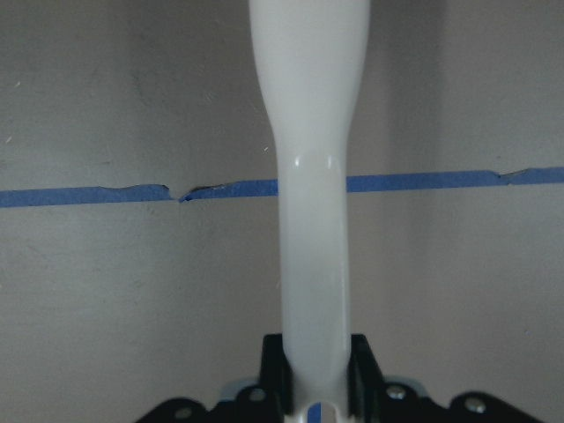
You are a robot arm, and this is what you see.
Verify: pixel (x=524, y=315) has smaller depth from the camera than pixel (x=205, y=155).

No

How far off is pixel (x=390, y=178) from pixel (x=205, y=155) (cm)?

~10.6 centimeters

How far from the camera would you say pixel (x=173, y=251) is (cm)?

24.9 centimeters from the camera.

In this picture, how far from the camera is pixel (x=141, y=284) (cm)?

I'd say 25.6 centimeters.

